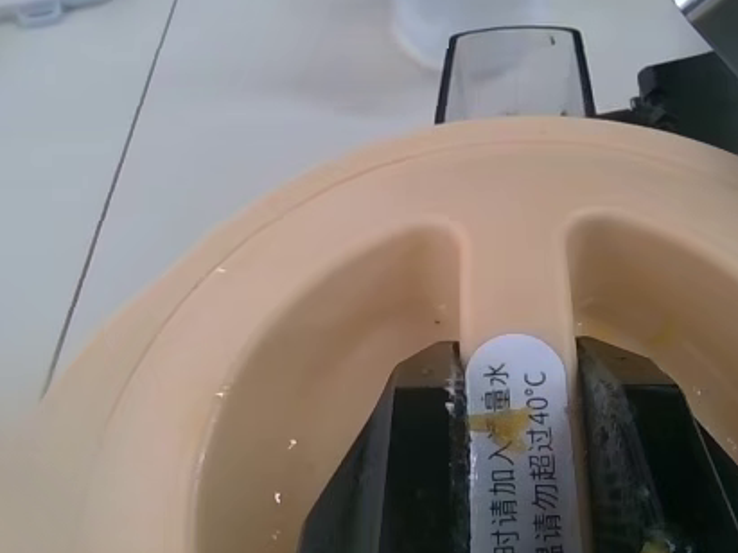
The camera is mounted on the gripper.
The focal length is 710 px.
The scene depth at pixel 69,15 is 16.0 in.
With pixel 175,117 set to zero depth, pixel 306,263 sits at -9.9 in.
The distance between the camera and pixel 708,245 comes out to 4.0 in.
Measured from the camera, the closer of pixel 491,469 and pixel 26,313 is pixel 491,469.
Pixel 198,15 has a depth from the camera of 15.8 in.
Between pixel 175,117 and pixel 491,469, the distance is 12.6 in.
